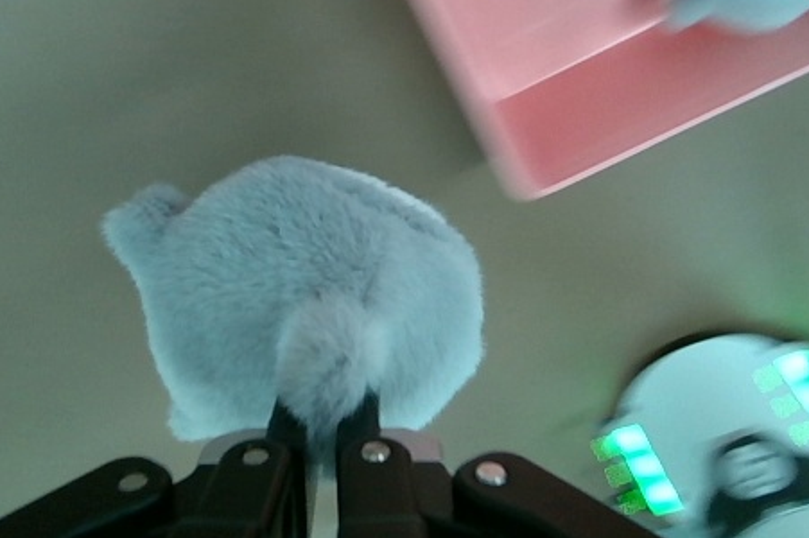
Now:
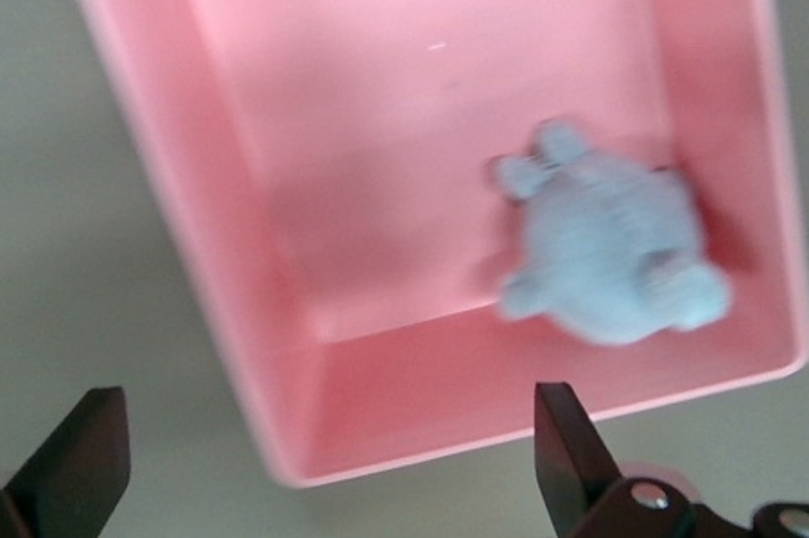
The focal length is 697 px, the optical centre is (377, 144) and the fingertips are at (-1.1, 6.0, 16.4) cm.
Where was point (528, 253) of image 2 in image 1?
out of view
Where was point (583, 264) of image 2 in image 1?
out of view
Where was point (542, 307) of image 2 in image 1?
[709, 10]
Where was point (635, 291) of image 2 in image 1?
out of view
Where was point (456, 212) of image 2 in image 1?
out of view
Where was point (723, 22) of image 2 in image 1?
out of view
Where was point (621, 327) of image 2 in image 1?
[788, 5]
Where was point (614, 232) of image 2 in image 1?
out of view
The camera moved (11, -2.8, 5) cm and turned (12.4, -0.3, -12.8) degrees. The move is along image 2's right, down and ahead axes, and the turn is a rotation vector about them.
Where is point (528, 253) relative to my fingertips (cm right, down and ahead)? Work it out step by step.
Match in image 1: out of view, so can't triangulate
Depth ≈ 33.5 cm
Right of the camera = (x - centre x) × depth / focal length = (528 - 377) × 33.5 / 697 = 7.3 cm
Down from the camera = (y - centre y) × depth / focal length = (253 - 144) × 33.5 / 697 = 5.2 cm
Offset = (right, down, depth) - fingertips = (7.3, 5.2, 33.5) - (-1.1, 6.0, 16.4) = (8.4, -0.8, 17.1) cm
Between the fingers? no
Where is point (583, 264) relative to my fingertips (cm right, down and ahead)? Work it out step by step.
Match in image 1: out of view, so can't triangulate
Depth ≈ 31.6 cm
Right of the camera = (x - centre x) × depth / focal length = (583 - 377) × 31.6 / 697 = 9.3 cm
Down from the camera = (y - centre y) × depth / focal length = (264 - 144) × 31.6 / 697 = 5.4 cm
Offset = (right, down, depth) - fingertips = (9.3, 5.4, 31.6) - (-1.1, 6.0, 16.4) = (10.4, -0.6, 15.2) cm
Between the fingers? no
